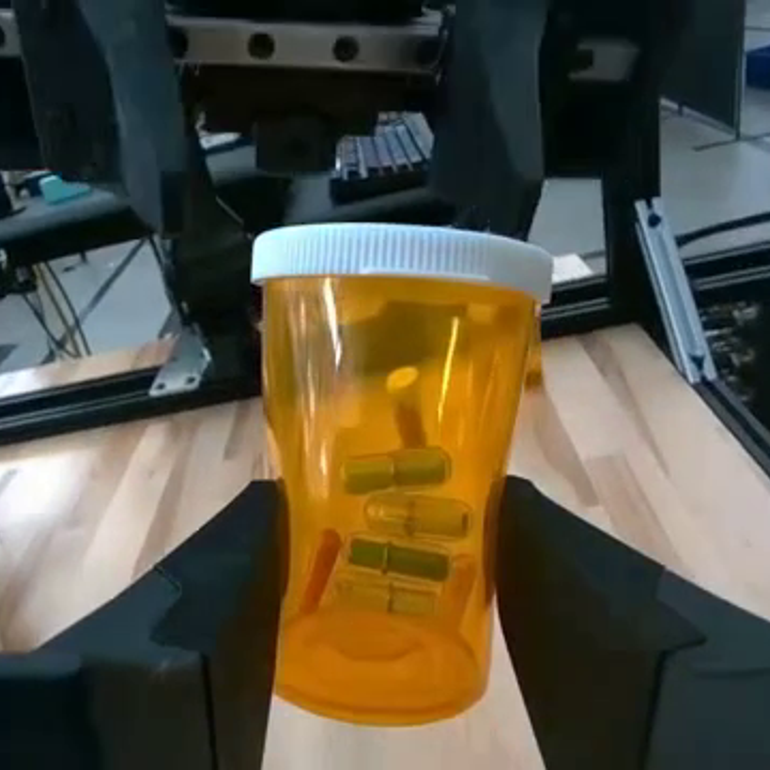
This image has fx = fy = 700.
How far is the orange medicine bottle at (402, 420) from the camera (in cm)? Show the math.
Real span ≈ 6.8 cm
Edge pixels: (402, 227), (402, 724)
Apparent span = 724 - 227 = 497 px
Distance from the camera = focal length × real span / apparent span = 700 × 6.8 / 497 = 9.6 cm
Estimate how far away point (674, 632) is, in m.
0.06
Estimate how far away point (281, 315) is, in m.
0.10
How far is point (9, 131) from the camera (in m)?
0.17
